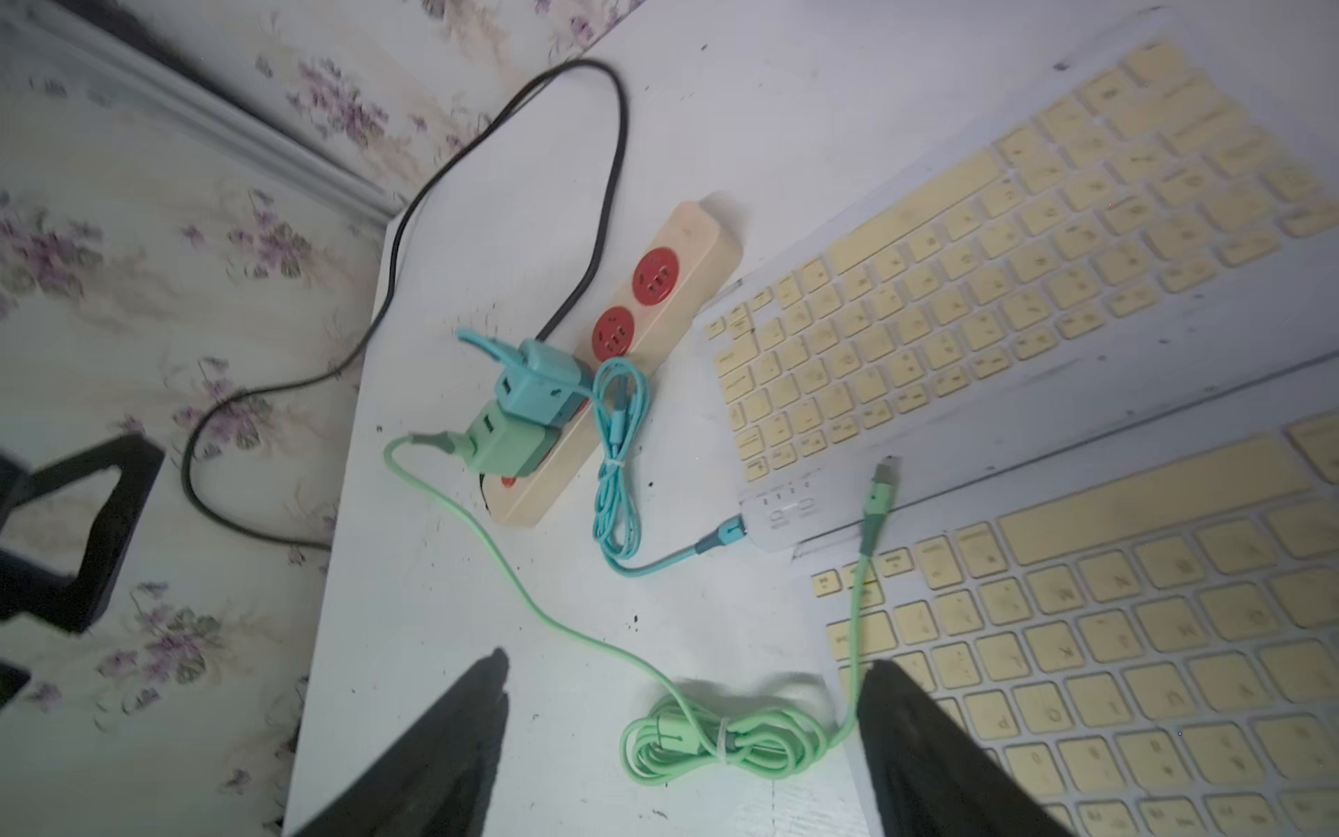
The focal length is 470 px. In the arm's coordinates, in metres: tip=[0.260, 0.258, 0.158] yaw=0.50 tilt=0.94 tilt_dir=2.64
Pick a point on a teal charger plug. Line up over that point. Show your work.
Teal charger plug: at (546, 402)
Where the gripper would land: (874, 619)
Gap right in the image ≈ -0.176 m
Gap up in the image ≈ 0.113 m
Image right, in the arm's axes = (cos(yaw), sin(yaw)) = (cos(0.50), sin(0.50)) = (0.878, 0.479)
Image up, in the arm's axes = (-sin(yaw), cos(yaw)) = (-0.479, 0.878)
Move = gap right * image right + gap up * image up = -0.176 * (0.878, 0.479) + 0.113 * (-0.479, 0.878) = (-0.209, 0.015) m
Target = tip + move = (0.260, 0.258) + (-0.209, 0.015) = (0.051, 0.273) m
Length of the move = sqrt((-0.209)^2 + 0.015^2) = 0.210 m
Lined up before the move (within 0.02 m)? 0.210 >= 0.02, so no
